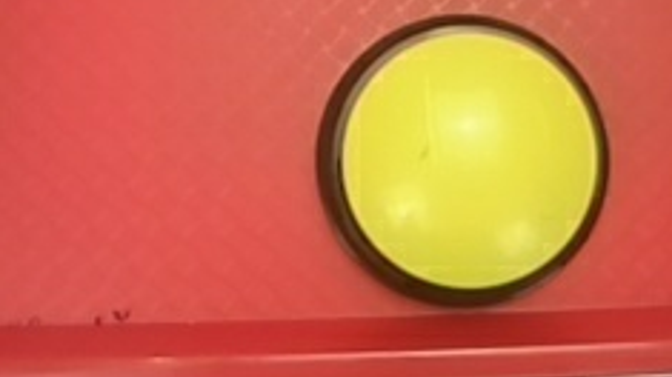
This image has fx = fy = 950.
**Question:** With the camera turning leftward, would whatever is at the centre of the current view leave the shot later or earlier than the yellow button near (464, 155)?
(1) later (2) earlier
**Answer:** (1)

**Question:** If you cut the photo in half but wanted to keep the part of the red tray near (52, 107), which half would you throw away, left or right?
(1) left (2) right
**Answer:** (2)

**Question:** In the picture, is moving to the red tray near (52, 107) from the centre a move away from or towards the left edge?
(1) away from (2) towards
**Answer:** (2)

